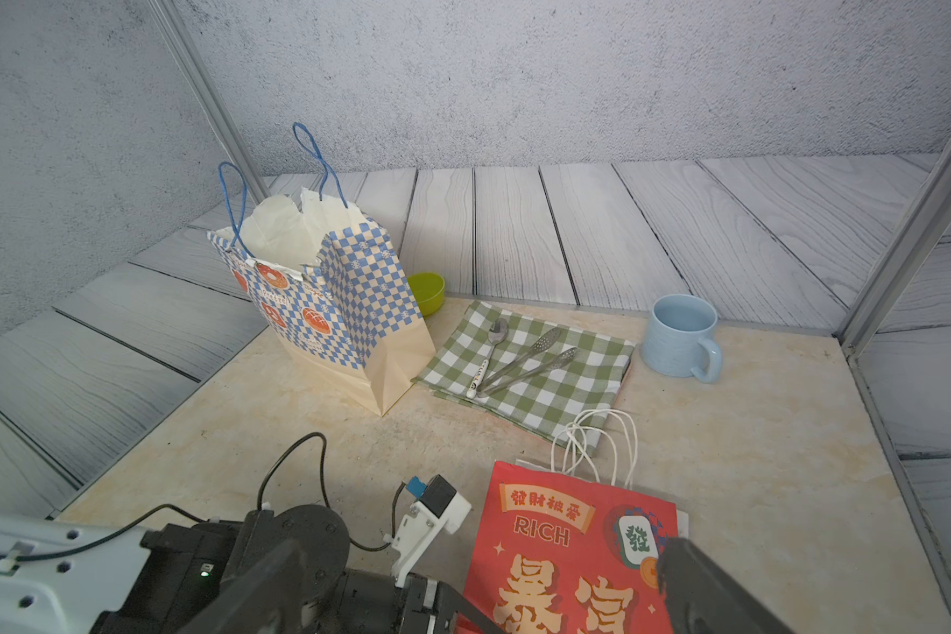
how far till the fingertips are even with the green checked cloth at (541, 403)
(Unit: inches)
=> 14.7 inches.
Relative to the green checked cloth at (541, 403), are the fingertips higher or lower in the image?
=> Lower.
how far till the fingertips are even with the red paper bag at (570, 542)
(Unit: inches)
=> 7.6 inches.
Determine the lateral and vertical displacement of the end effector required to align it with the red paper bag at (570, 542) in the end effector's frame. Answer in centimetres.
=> Right by 8.7 centimetres, down by 26.5 centimetres.
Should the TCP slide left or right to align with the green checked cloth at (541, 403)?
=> Right.
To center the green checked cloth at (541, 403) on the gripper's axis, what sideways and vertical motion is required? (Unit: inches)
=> Right by 3.0 inches, down by 8.9 inches.
